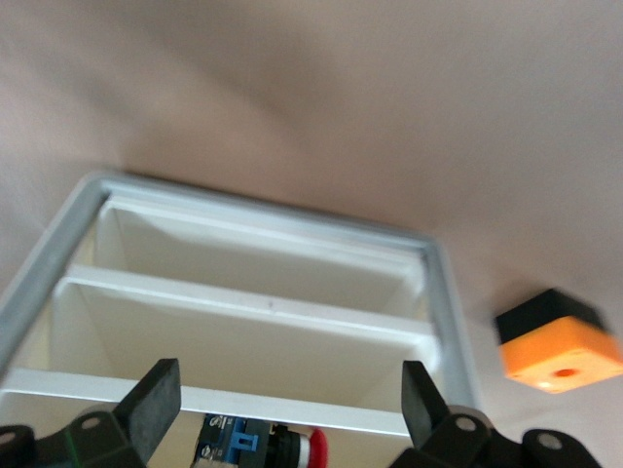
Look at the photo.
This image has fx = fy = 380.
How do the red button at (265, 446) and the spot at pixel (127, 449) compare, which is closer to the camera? the spot at pixel (127, 449)
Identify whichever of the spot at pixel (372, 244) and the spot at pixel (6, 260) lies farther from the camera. the spot at pixel (6, 260)
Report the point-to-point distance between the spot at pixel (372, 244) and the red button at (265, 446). 0.166 meters
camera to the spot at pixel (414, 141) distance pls 0.254 meters
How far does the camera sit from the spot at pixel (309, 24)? 0.205 meters
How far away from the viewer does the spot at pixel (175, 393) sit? 0.148 meters
